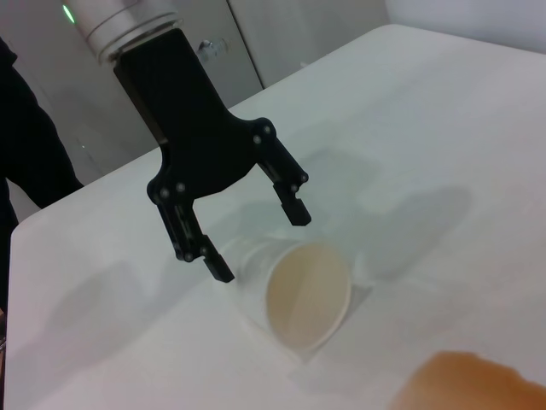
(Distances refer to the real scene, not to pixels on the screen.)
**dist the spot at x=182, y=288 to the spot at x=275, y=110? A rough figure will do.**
0.31m

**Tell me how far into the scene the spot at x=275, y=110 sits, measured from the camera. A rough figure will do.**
0.67m

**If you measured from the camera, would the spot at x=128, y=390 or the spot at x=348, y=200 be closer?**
The spot at x=128, y=390

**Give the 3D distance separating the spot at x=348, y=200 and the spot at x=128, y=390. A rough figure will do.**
0.24m

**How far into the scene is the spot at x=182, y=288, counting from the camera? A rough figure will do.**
0.45m

